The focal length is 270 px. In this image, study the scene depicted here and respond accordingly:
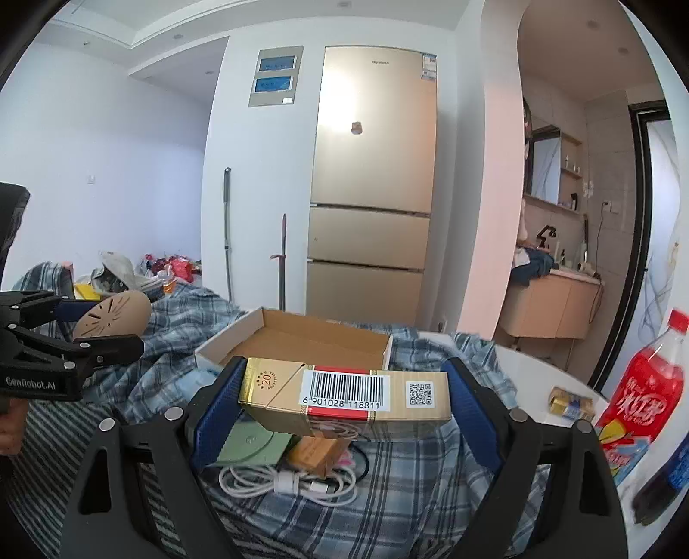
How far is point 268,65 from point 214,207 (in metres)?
1.115

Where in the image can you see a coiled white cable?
(289, 480)

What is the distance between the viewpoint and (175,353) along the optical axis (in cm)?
33.9

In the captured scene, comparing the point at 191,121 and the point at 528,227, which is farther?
the point at 191,121

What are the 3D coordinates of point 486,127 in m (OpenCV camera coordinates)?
(0.691, -0.773, 0.966)

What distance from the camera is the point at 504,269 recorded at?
116.1 cm

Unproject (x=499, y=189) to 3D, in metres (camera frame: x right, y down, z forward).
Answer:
(0.752, -0.469, 1.052)

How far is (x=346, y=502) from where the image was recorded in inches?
6.86

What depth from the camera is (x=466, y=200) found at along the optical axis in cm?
126.3

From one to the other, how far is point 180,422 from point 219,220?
187.8 centimetres

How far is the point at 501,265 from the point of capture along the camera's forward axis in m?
1.156

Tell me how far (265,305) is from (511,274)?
158.6 cm

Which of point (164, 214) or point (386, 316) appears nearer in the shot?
point (386, 316)

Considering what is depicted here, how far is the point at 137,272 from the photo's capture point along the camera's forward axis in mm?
2288

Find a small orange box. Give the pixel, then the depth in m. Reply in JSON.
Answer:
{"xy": [321, 452], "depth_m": 0.186}

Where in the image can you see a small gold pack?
(571,402)

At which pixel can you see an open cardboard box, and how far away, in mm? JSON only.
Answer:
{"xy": [302, 340], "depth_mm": 447}

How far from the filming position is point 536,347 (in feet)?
5.532

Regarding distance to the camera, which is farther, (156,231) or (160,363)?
(156,231)

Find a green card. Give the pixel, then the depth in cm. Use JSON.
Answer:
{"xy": [254, 445], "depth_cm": 19.1}

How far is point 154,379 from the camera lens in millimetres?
270

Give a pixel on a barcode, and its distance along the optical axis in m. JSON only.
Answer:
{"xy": [345, 398], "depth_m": 0.096}

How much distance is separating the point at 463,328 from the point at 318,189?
0.994 meters
